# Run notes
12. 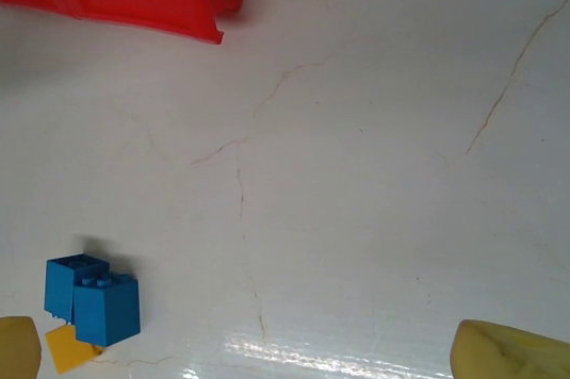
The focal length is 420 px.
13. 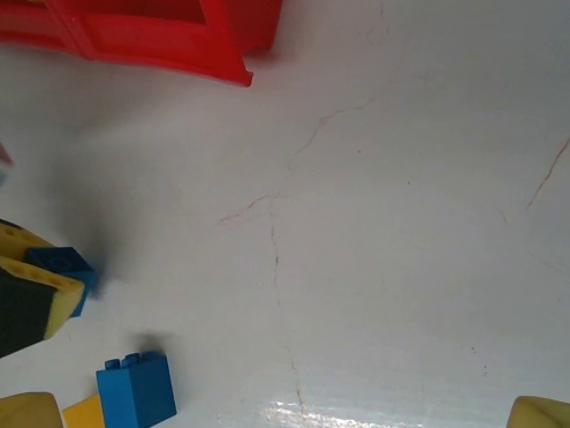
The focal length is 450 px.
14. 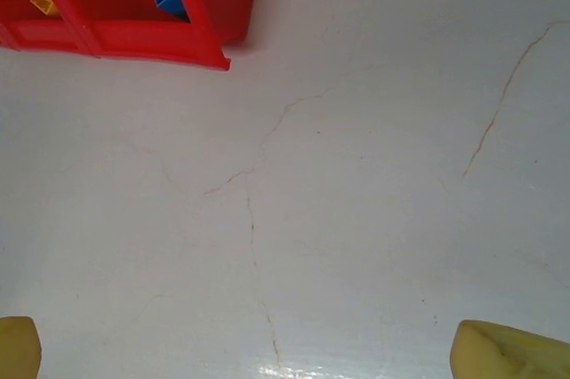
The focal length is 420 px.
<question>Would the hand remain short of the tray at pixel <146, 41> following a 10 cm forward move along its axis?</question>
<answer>Yep</answer>
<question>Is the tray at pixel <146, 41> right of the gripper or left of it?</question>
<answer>Left</answer>
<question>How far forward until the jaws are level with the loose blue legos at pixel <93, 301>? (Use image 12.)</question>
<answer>~14.6 cm</answer>
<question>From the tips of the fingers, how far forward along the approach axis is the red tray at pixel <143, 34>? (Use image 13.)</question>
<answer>~19.3 cm</answer>
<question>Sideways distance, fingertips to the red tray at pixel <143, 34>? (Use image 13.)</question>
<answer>Left by 7.4 cm</answer>
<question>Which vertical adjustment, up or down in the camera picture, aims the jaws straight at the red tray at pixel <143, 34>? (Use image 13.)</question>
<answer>Up</answer>
